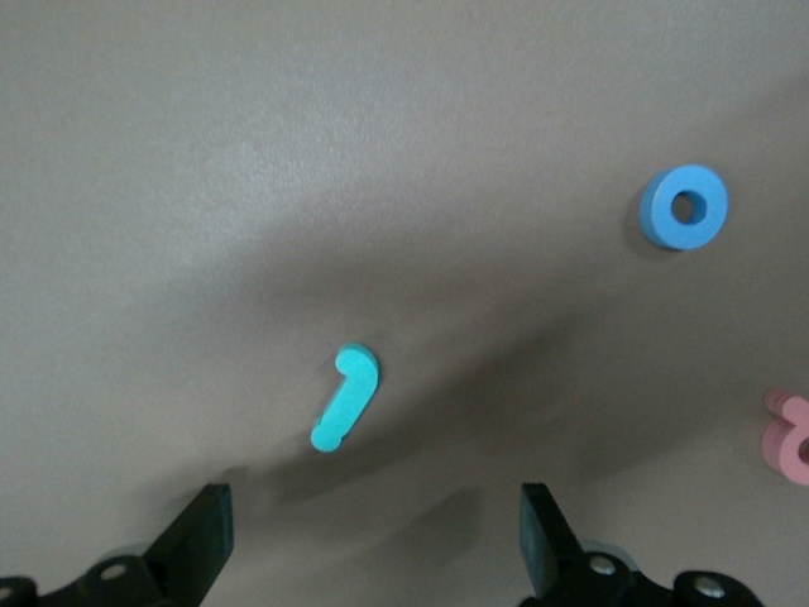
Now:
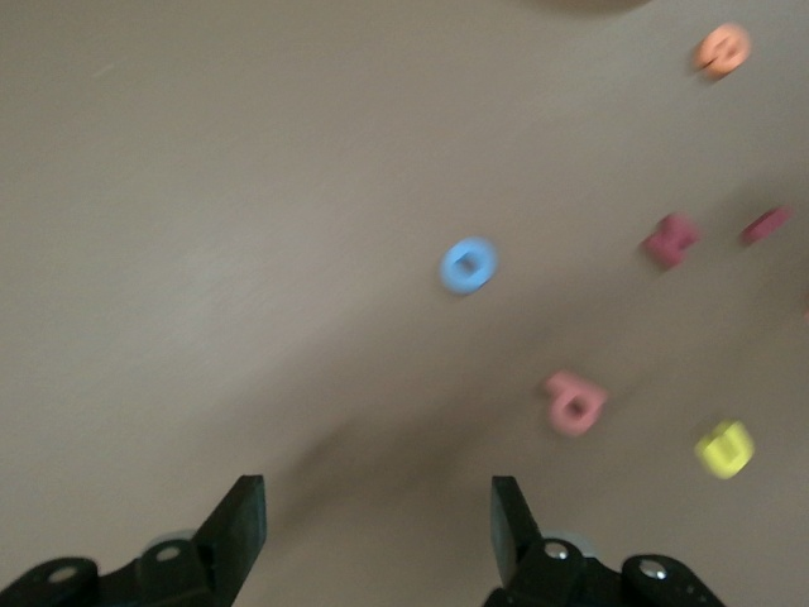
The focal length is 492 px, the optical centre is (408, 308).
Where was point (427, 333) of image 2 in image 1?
[601, 306]
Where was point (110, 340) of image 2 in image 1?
[107, 277]
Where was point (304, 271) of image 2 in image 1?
[416, 188]
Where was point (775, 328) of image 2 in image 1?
out of view
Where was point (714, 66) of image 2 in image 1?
out of view
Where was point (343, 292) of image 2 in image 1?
[476, 229]
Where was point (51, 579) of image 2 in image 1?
on the gripper
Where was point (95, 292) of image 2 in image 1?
[81, 197]
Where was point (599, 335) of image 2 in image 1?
out of view
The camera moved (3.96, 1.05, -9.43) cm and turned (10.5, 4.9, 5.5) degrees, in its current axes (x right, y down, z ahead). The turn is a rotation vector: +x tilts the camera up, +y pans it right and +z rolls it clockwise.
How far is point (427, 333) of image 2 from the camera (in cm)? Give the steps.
Same point in image 1: (601, 306)
Lens distortion: small
Corrected for the turn = (601, 306) rotated by (-10.5, -4.9, -5.5) degrees = (559, 379)
Shift in x = 559 − 427 = 132 px
Pixels from centre = 559 − 408 = 151 px
Depth = (focal length × move right − pixels from centre × move ahead) / shift = (492 × 3.96 − 151 × (-9.43)) / 132 = (1948.32 − (-1423.93)) / 132 = 3372.25 / 132 = 25.5 cm
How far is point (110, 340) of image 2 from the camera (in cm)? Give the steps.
Same point in image 1: (107, 277)
Lens distortion: small
Corrected for the turn = (107, 277) rotated by (-10.5, -4.9, -5.5) degrees = (45, 402)
Shift in x = 45 − 110 = -65 px
Pixels from centre = 45 − 408 = -363 px
Depth = (focal length × move right − pixels from centre × move ahead) / shift = (492 × 3.96 − (-363) × (-9.43)) / (-65) = (1948.32 − 3423.09) / (-65) = -1474.77 / (-65) = 22.7 cm
